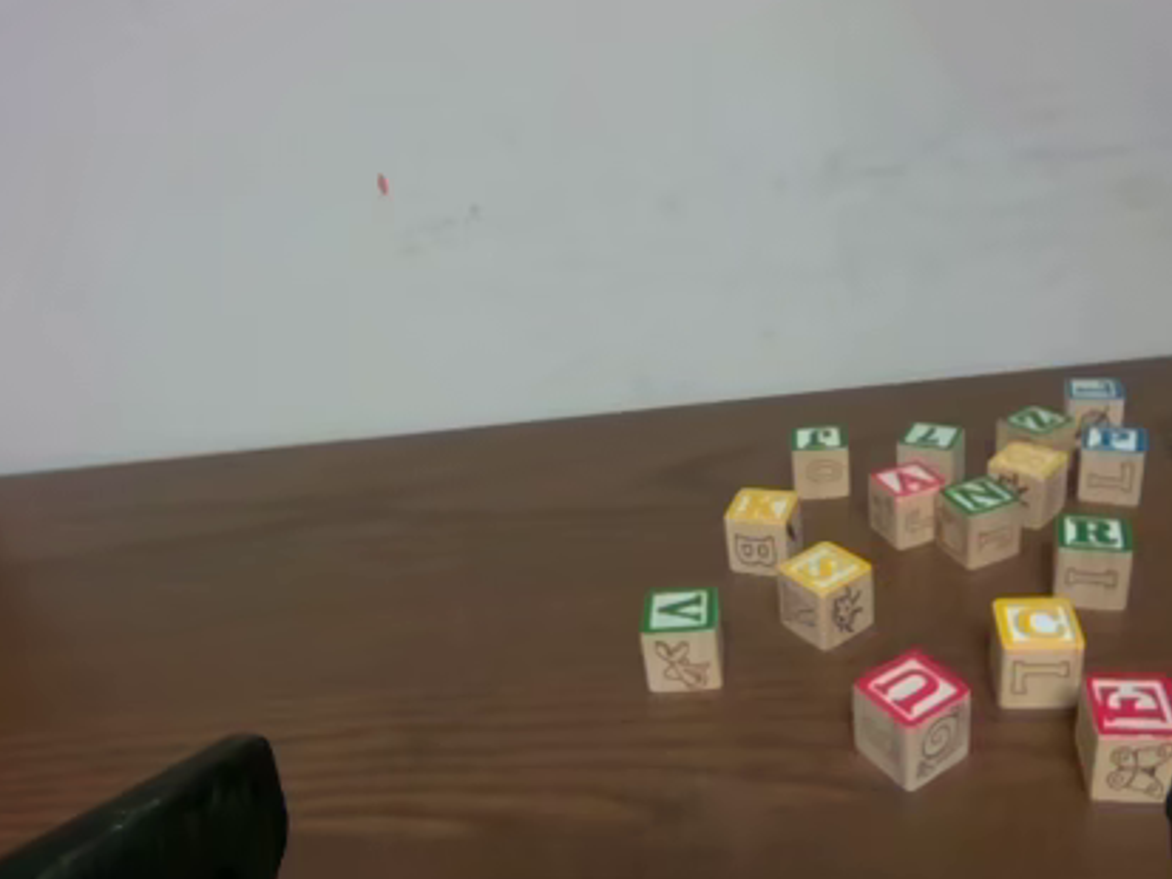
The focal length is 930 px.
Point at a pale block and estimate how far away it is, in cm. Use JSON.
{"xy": [912, 698], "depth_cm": 31.7}
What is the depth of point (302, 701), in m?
0.394
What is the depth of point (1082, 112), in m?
0.554
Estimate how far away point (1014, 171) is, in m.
0.568
